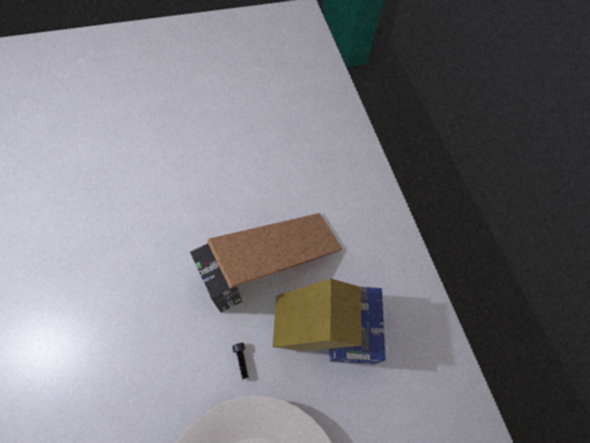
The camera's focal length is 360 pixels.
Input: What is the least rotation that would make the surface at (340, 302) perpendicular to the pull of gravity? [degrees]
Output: 34°.
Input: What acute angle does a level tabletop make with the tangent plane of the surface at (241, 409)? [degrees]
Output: 30°.
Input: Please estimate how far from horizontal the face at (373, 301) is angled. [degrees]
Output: 0°.
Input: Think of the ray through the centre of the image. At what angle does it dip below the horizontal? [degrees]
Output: 64°.
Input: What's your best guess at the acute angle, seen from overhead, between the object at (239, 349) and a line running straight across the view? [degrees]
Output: 73°.
